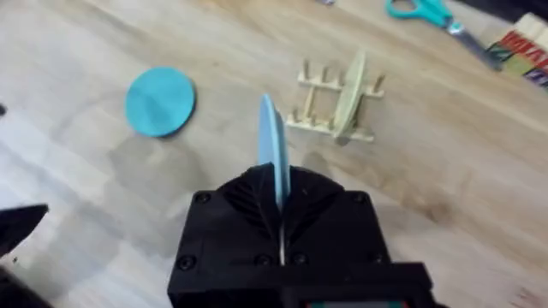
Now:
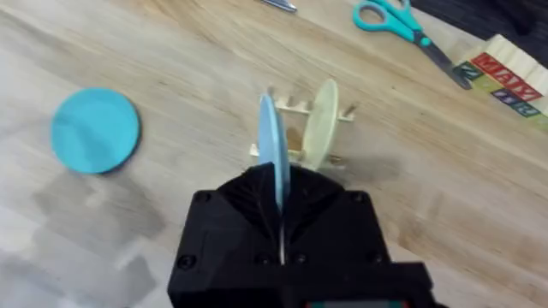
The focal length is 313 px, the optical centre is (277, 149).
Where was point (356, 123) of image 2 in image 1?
[386, 100]
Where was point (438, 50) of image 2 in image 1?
[469, 34]
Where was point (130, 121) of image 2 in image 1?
[187, 95]
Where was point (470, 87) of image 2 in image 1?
[501, 68]
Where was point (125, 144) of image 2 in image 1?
[182, 113]
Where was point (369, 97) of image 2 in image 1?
[399, 77]
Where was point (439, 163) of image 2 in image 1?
[469, 140]
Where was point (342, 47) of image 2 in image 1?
[375, 33]
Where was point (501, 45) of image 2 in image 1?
[531, 22]
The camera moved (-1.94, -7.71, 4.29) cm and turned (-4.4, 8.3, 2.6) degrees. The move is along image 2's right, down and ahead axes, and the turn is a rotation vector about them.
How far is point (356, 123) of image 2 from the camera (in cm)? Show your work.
Same point in image 1: (386, 100)
Lens distortion: small
With the camera's turn undone = (386, 100) rotated by (4.4, -8.3, -2.6) degrees = (336, 74)
Disparity in y = 74 - 123 = -49 px
Pixels from centre = 74 - 149 = -75 px
Depth = (focal length · move down - pixels from centre · move ahead) / disparity = (313 · (-7.71) - (-75) · 4.29) / (-49) = (-2413.23 - (-321.75)) / (-49) = -2091.48 / (-49) = 42.7 cm
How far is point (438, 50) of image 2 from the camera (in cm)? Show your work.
Same point in image 1: (469, 34)
Lens distortion: small
With the camera's turn undone = (469, 34) rotated by (4.4, -8.3, -2.6) degrees = (411, 8)
Disparity in y = 8 - 50 = -42 px
Pixels from centre = 8 - 149 = -141 px
Depth = (focal length · move down - pixels from centre · move ahead) / disparity = (313 · (-7.71) - (-141) · 4.29) / (-42) = (-2413.23 - (-604.89)) / (-42) = -1808.34 / (-42) = 43.1 cm
